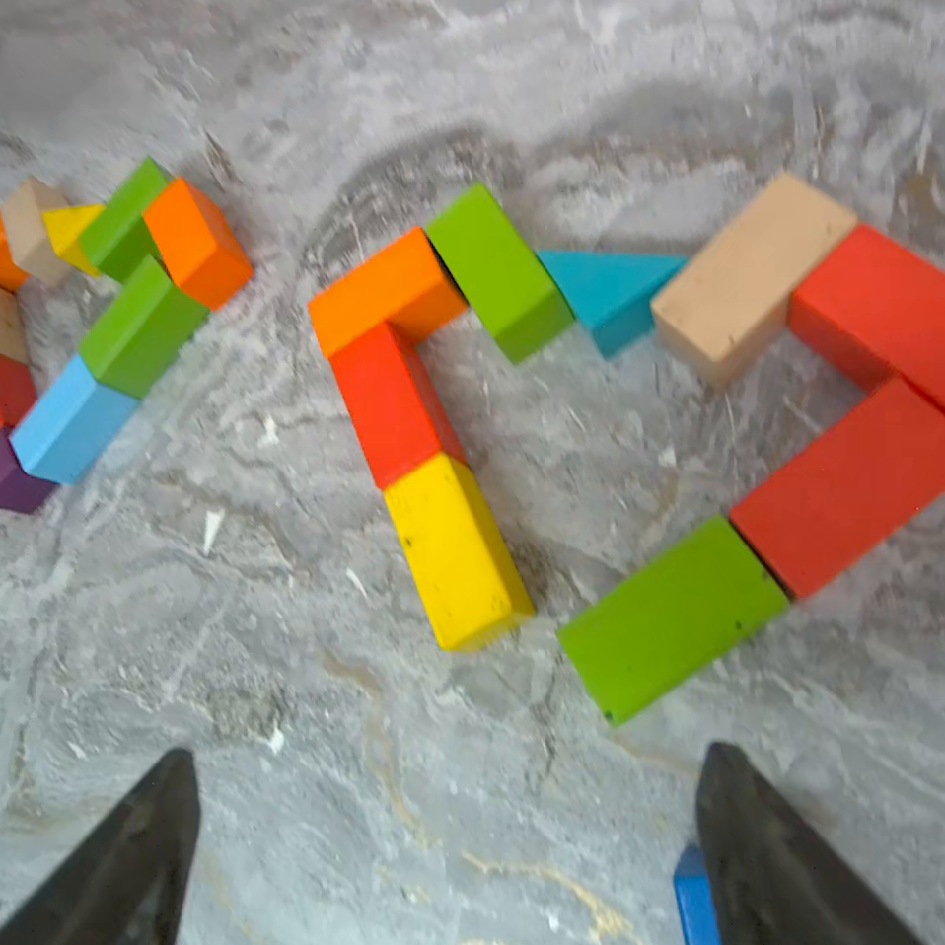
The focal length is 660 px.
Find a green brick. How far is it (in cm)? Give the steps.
Location: (139, 332)
Endpoints: (101, 383), (176, 287)
Apparent span = sqrt((176 - 101)**2 + (383 - 287)**2) = 122 px
Physical span ~ 6.0 cm
Distance from the camera = focal length * physical span / apparent span = 660 * 6.0 / 122 = 32.5 cm
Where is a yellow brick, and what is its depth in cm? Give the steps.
Location: (468, 583)
Endpoints: (415, 468), (492, 638)
Apparent span = sqrt((492 - 415)**2 + (638 - 468)**2) = 187 px
Physical span ~ 6.1 cm
Distance from the camera = focal length * physical span / apparent span = 660 * 6.1 / 187 = 21.5 cm
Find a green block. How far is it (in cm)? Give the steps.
Location: (698, 600)
Endpoints: (584, 680), (757, 558)
Apparent span = sqrt((757 - 584)**2 + (680 - 558)**2) = 212 px
Physical span ~ 6.0 cm
Distance from the camera = focal length * physical span / apparent span = 660 * 6.0 / 212 = 18.7 cm
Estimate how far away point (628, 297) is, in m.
0.23
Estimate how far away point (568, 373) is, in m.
0.26
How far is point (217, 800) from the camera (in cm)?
26.9
